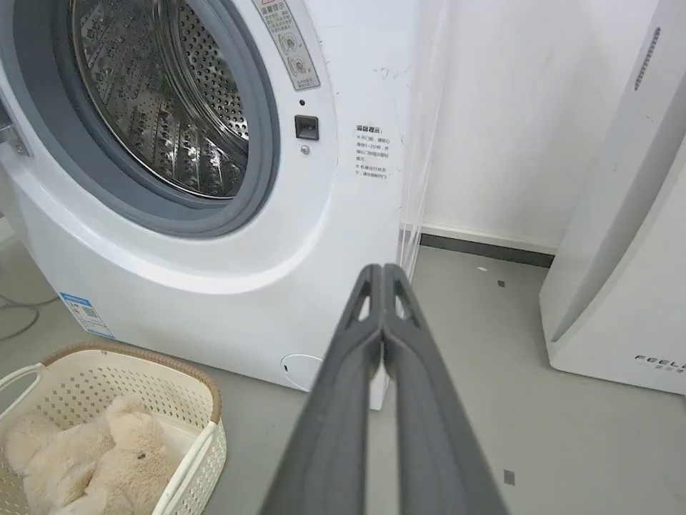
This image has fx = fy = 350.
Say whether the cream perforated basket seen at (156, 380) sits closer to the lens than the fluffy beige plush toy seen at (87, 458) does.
nope
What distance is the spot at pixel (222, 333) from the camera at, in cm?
It's about 57.4 cm away.
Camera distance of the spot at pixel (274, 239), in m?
0.440 m.
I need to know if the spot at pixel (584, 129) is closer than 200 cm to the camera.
yep
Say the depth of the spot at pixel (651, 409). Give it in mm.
The camera is 576 mm from the spot at pixel (651, 409).
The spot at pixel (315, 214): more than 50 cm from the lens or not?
nope
